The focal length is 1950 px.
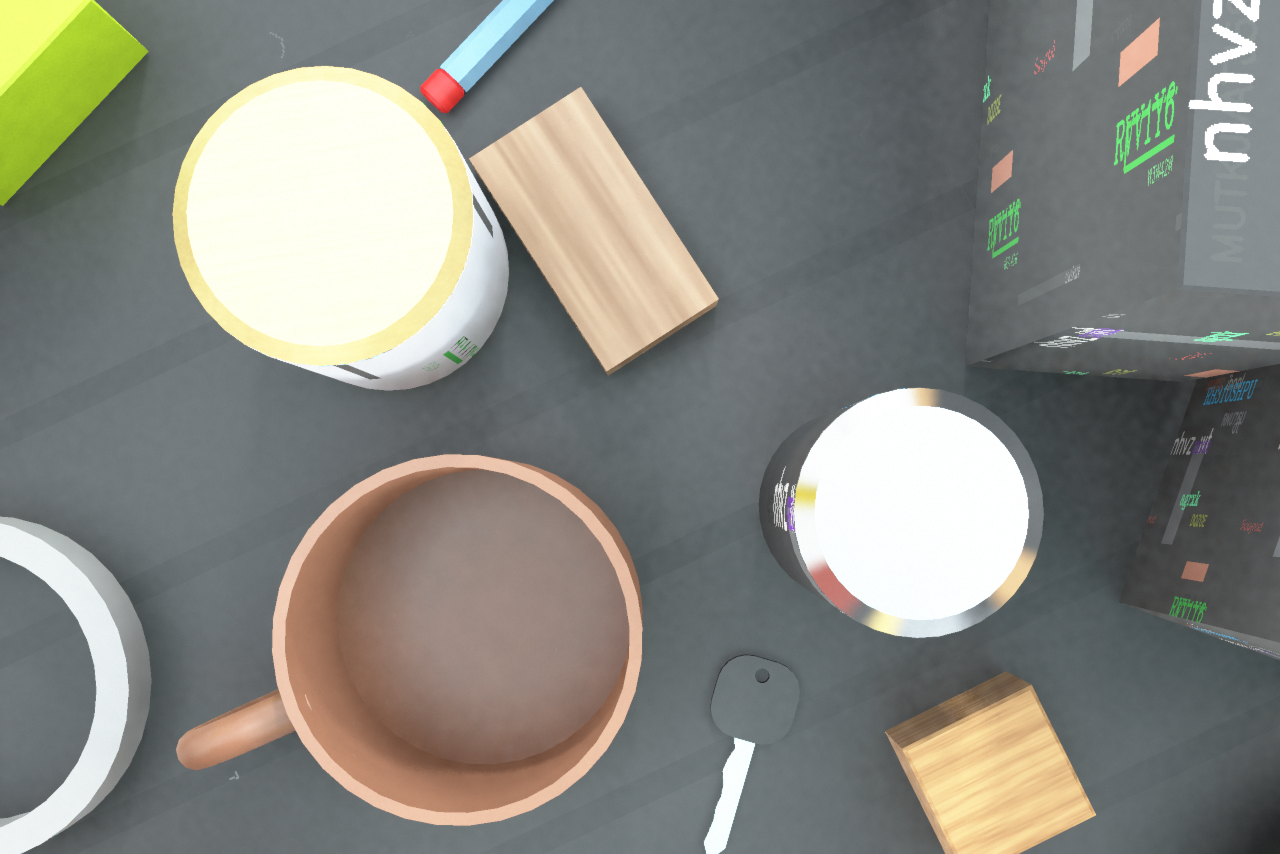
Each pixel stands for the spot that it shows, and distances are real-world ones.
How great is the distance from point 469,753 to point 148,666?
0.092 metres

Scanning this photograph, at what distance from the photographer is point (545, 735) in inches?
21.19

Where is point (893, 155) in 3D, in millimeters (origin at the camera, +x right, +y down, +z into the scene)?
(71, -76, 547)

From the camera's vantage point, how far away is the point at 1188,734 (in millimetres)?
542

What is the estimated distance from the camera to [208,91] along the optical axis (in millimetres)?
547

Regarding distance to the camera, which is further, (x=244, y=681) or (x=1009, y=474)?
(x=244, y=681)

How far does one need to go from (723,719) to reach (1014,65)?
19.2cm

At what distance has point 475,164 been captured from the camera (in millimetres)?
526

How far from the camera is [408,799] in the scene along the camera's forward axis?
18.36 inches

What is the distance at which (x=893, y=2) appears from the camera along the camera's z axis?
0.548 metres

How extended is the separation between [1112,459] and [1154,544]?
0.029 metres

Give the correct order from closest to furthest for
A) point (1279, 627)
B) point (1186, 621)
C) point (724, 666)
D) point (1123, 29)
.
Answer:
point (1123, 29) → point (1279, 627) → point (1186, 621) → point (724, 666)

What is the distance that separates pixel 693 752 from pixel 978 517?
0.160 metres

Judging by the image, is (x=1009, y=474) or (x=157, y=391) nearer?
(x=1009, y=474)

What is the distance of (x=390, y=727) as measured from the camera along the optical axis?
53.8 centimetres

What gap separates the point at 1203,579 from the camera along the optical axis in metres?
0.472

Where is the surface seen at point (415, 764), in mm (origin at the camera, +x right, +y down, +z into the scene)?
(-59, 89, 514)
